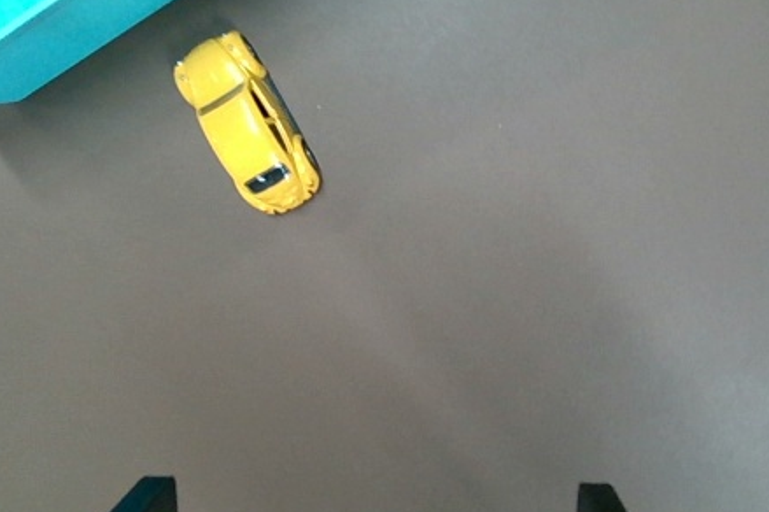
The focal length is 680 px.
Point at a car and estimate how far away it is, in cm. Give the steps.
Position in the image: (247, 141)
Edges: (201, 44), (294, 207)
Span in the image = √((294 − 201)² + (207 − 44)²) = 188 px
Actual span ≈ 10.4 cm
Depth = focal length × actual span / span in the image = 680 × 10.4 / 188 = 37.6 cm
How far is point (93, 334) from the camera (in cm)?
44.2
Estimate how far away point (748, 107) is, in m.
0.38
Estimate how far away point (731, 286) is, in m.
0.40
